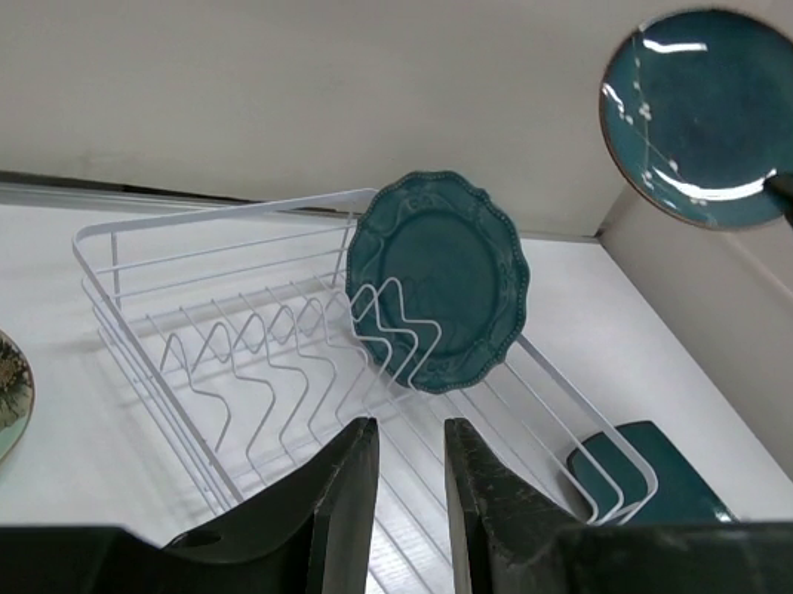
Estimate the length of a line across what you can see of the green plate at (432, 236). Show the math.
Physical size ~ 18.4 cm
Edges: (368, 210), (505, 356)
Size in the image = sqrt((505 - 368)**2 + (356 - 210)**2) = 200 px
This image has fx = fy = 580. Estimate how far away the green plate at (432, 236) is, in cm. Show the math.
Distance = focal length * physical size / size in the image = 580 * 18.4 / 200 = 53.4 cm
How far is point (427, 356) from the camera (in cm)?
53.2
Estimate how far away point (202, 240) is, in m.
0.62
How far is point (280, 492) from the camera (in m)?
0.09
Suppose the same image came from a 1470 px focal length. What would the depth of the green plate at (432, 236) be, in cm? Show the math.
Distance = focal length * physical size / size in the image = 1470 * 18.4 / 200 = 135.2 cm
